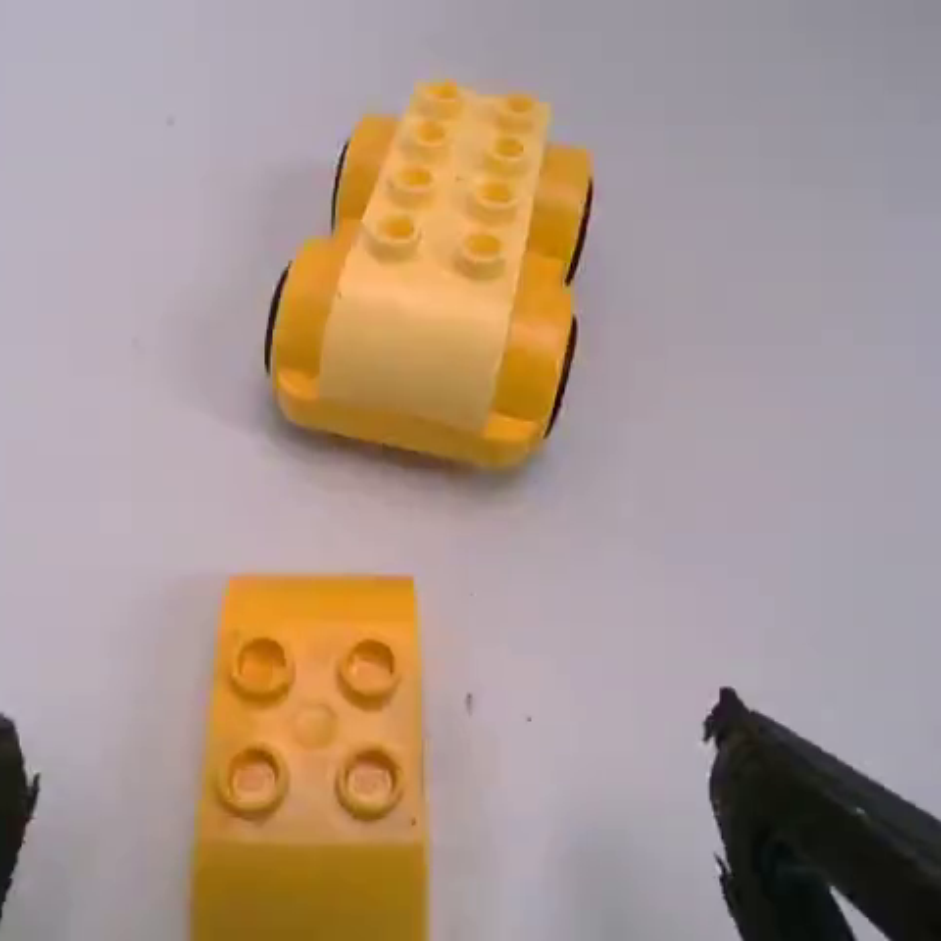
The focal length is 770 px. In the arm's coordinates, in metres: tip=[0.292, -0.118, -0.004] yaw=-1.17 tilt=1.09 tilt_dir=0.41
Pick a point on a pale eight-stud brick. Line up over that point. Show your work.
Pale eight-stud brick: pixel (434, 297)
Spot straight below the gripper: (373, 784)
Offset right in the image ≈ 0.012 m
Offset up in the image ≈ 0.082 m
Image right, in the arm's axes = (cos(yaw), sin(yaw)) = (cos(-1.17), sin(-1.17)) = (0.390, -0.921)
Image up, in the arm's axes = (-sin(yaw), cos(yaw)) = (0.921, 0.390)
Move = offset right × image right + offset up × image up = 0.012 × (0.390, -0.921) + 0.082 × (0.921, 0.390) = (0.080, 0.021) m
Target = tip + move = (0.292, -0.118) + (0.080, 0.021) = (0.372, -0.097) m
Length of the move = √(0.080² + 0.021²) = 0.083 m
Already lined up (within 0.02 m)? 0.083 ≥ 0.02, so no
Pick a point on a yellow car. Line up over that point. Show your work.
Yellow car: pixel (412, 351)
Spot straight below the gripper: (373, 784)
Offset right in the image ≈ 0.008 m
Offset up in the image ≈ 0.073 m
Image right, in the arm's axes = (cos(yaw), sin(yaw)) = (cos(-1.17), sin(-1.17)) = (0.390, -0.921)
Image up, in the arm's axes = (-sin(yaw), cos(yaw)) = (0.921, 0.390)
Move = offset right × image right + offset up × image up = 0.008 × (0.390, -0.921) + 0.073 × (0.921, 0.390) = (0.070, 0.021) m
Target = tip + move = (0.292, -0.118) + (0.070, 0.021) = (0.362, -0.097) m
Length of the move = √(0.070² + 0.021²) = 0.073 m
Already lined up (within 0.02 m)? 0.073 ≥ 0.02, so no
